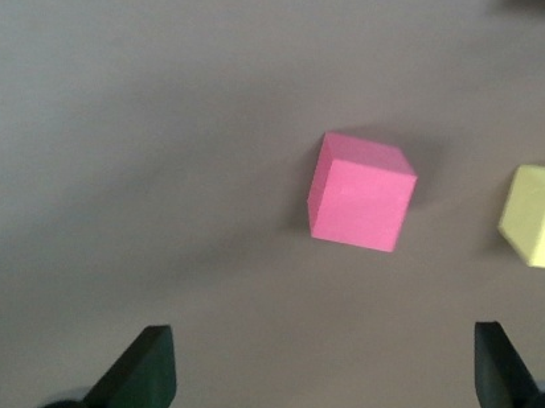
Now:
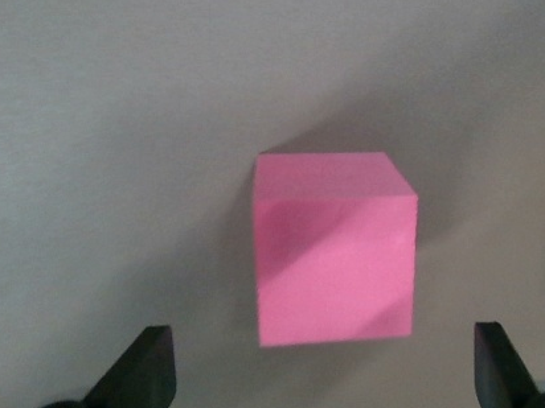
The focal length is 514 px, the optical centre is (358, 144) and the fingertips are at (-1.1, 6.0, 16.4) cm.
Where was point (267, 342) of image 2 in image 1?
[316, 235]
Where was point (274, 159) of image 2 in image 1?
[336, 136]
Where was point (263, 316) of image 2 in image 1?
[317, 221]
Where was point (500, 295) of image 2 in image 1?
[445, 250]
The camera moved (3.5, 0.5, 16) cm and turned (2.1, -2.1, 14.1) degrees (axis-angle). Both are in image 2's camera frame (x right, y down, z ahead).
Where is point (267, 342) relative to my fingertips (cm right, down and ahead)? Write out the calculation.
Match in image 1: (316, 235)
Lens distortion: small
With the camera's turn undone = (316, 235) rotated by (-2.1, 2.1, -14.1) degrees = (360, 259)
Parallax in x = 360 - 267 = 93 px
Pixels from centre = 360 - 358 = 2 px
Depth = (focal length × move right - pixels from centre × move ahead) / parallax = (514 × 3.5 - 2 × 16) / 93 = (1799 - 32) / 93 = 1767 / 93 = 19.0 cm
Right of the camera = (x - centre x) × depth / focal length = (267 - 358) × 19.0 / 514 = -3.4 cm
Down from the camera = (y - centre y) × depth / focal length = (342 - 144) × 19.0 / 514 = 7.3 cm
Offset = (right, down, depth) - fingertips = (-3.4, 7.3, 19.0) - (-1.1, 6.0, 16.4) = (-2.3, 1.3, 2.6) cm
Is that point where the fingertips would close? no
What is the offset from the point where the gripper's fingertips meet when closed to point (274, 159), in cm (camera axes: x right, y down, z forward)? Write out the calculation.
Match in image 1: (336, 136)
Lens distortion: small
With the camera's turn undone = (336, 136) rotated by (-2.1, 2.1, -14.1) degrees = (356, 158)
Parallax in x = 356 - 274 = 82 px
Pixels from centre = 356 - 358 = -2 px
Depth = (focal length × move right - pixels from centre × move ahead) / parallax = (514 × 3.5 - (-2) × 16) / 82 = (1799 - (-32)) / 82 = 1831 / 82 = 22.3 cm
Right of the camera = (x - centre x) × depth / focal length = (274 - 358) × 22.3 / 514 = -3.6 cm
Down from the camera = (y - centre y) × depth / focal length = (159 - 144) × 22.3 / 514 = 0.7 cm
Offset = (right, down, depth) - fingertips = (-3.6, 0.7, 22.3) - (-1.1, 6.0, 16.4) = (-2.5, -5.3, 5.9) cm
Is that point where the fingertips would close? no
